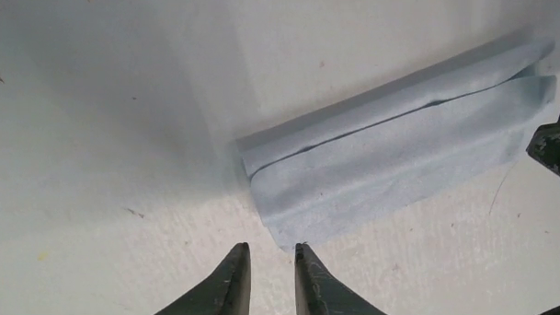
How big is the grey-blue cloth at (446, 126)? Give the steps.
True size ≈ 14.4 cm
Opposite edges: (255, 201), (555, 84)
Apparent size = √((555 − 255)² + (201 − 84)²) = 322 px
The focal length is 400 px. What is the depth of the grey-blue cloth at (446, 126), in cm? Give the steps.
Distance from the camera = focal length × true size / apparent size = 400 × 14.4 / 322 = 17.9 cm
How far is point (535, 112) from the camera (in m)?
0.178
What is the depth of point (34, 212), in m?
0.155
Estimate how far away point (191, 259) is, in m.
0.181
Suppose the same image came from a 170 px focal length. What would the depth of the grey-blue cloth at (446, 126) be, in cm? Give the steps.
Distance from the camera = focal length × true size / apparent size = 170 × 14.4 / 322 = 7.6 cm
